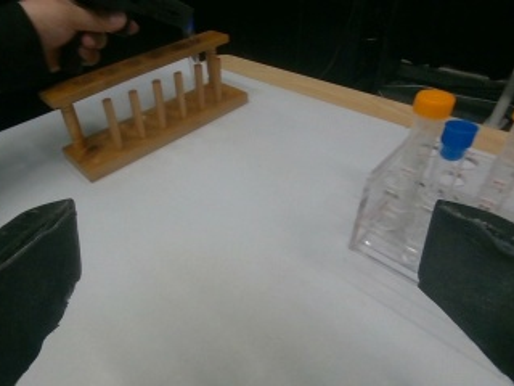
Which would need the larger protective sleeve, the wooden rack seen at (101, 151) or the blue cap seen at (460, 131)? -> the wooden rack
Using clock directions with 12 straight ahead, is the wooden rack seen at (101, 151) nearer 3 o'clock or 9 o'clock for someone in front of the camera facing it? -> 3 o'clock
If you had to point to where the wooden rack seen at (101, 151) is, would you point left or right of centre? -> left
